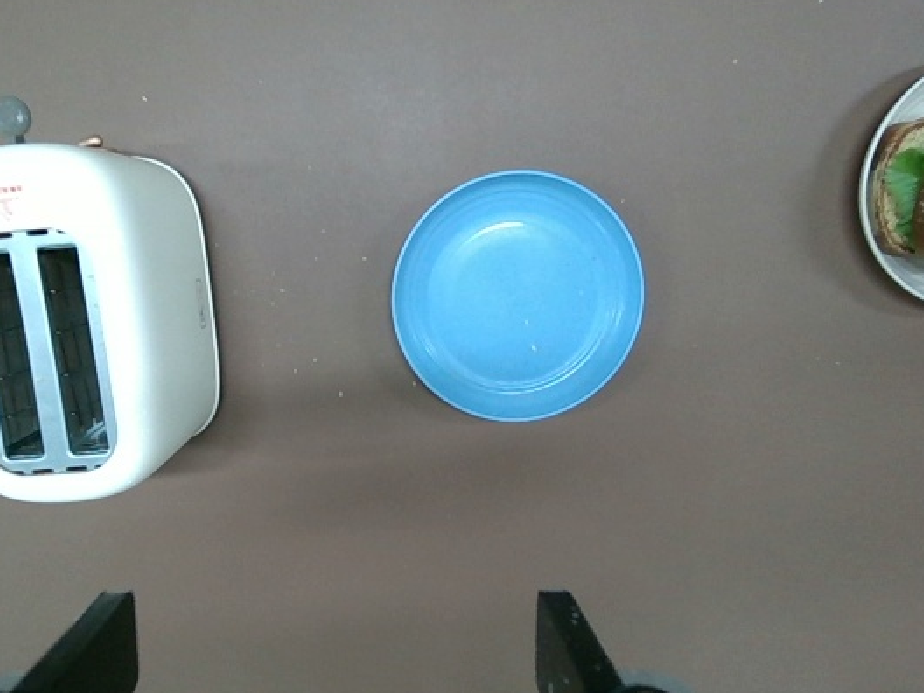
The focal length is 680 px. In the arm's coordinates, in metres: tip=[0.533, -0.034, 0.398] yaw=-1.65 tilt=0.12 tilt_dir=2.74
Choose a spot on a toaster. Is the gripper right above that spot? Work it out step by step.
Toaster: pixel (74, 350)
Going straight down, the gripper lands at: (388, 323)
Offset right in the picture ~ -0.192 m
Offset up in the picture ~ 0.011 m (measured in the arm's xy plane; from this camera angle, the point appears below the landing spot)
Picture right, in the arm's axes = (cos(yaw), sin(yaw)) = (cos(-1.65), sin(-1.65)) = (-0.079, -0.997)
Picture up, in the arm's axes = (-sin(yaw), cos(yaw)) = (0.997, -0.079)
Move = offset right * picture right + offset up * picture up = -0.192 * (-0.079, -0.997) + 0.011 * (0.997, -0.079) = (0.026, 0.191) m
Target = tip + move = (0.533, -0.034) + (0.026, 0.191) = (0.559, 0.157) m
Length of the move = sqrt(0.026**2 + 0.191**2) = 0.193 m
Lined up (within 0.02 m)? 0.193 >= 0.02, so no
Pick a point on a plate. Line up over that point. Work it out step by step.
Plate: pixel (518, 284)
Going straight down, the gripper lands at: (388, 323)
Offset right in the picture ~ 0.107 m
Offset up in the picture ~ 0.032 m
Picture right, in the arm's axes = (cos(yaw), sin(yaw)) = (cos(-1.65), sin(-1.65)) = (-0.079, -0.997)
Picture up, in the arm's axes = (-sin(yaw), cos(yaw)) = (0.997, -0.079)
Move = offset right * picture right + offset up * picture up = 0.107 * (-0.079, -0.997) + 0.032 * (0.997, -0.079) = (0.023, -0.109) m
Target = tip + move = (0.533, -0.034) + (0.023, -0.109) = (0.556, -0.143) m
Length of the move = sqrt(0.023**2 + (-0.109)**2) = 0.111 m
Already lined up (within 0.02 m)? 0.111 >= 0.02, so no
